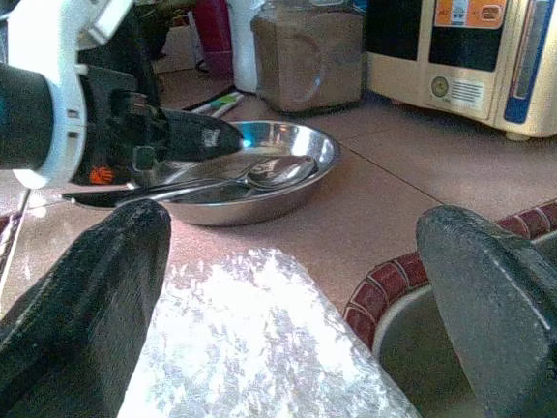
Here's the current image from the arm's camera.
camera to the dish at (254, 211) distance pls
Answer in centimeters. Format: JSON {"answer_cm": 24.5}
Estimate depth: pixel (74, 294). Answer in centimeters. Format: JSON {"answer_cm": 6.1}
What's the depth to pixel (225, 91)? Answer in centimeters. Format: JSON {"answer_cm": 57.8}
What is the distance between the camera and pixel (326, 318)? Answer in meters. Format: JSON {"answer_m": 0.148}
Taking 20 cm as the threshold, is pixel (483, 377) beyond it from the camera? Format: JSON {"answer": false}
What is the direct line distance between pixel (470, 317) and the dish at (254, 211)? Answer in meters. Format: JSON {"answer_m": 0.176}
